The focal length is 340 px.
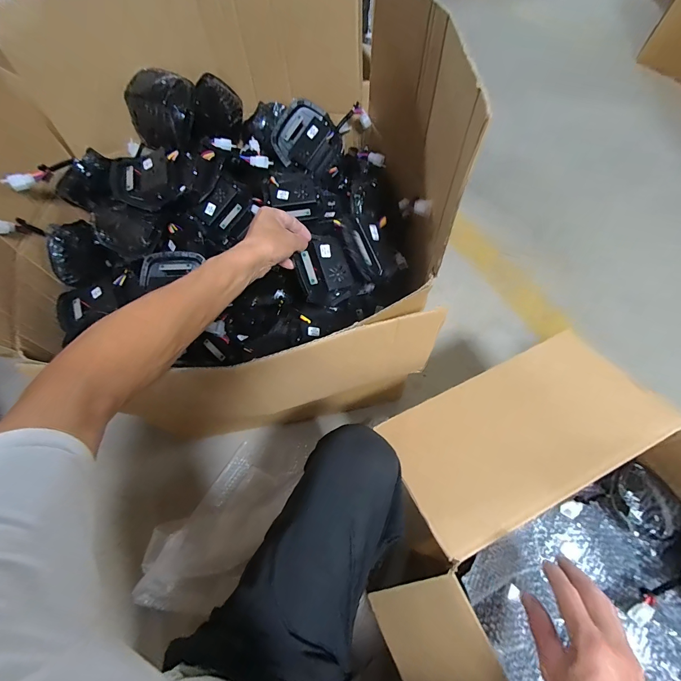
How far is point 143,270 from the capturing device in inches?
25.22

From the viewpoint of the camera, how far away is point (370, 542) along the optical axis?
43.2 cm

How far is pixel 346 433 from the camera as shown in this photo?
0.45 meters

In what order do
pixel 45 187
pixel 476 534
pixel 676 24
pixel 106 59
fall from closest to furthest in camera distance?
pixel 476 534 → pixel 45 187 → pixel 106 59 → pixel 676 24

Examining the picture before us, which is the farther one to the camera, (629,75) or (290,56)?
(629,75)

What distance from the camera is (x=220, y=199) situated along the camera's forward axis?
2.209 feet

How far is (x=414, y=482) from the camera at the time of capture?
0.52 meters

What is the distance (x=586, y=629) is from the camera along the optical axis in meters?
0.31

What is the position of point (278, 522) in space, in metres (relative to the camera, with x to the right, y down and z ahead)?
(-0.085, 0.248, 0.466)

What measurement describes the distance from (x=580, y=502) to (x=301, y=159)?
78.4 centimetres

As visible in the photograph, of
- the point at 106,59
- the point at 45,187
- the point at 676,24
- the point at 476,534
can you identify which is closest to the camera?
the point at 476,534

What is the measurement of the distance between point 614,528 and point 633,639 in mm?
138

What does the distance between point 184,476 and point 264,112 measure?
2.844ft

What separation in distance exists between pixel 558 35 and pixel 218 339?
246.7cm

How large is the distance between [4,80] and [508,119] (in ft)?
6.53

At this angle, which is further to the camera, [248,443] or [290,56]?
[248,443]

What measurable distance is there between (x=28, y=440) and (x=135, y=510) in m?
0.74

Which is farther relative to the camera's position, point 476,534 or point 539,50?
point 539,50

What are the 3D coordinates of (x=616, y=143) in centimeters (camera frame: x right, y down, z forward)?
(135.0, -96.4, 167.6)

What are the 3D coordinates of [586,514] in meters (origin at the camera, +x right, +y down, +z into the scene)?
(0.385, 0.273, 0.538)

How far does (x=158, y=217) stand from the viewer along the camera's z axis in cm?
61.7

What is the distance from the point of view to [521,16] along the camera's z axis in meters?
1.79

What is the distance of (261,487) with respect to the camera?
0.83 meters
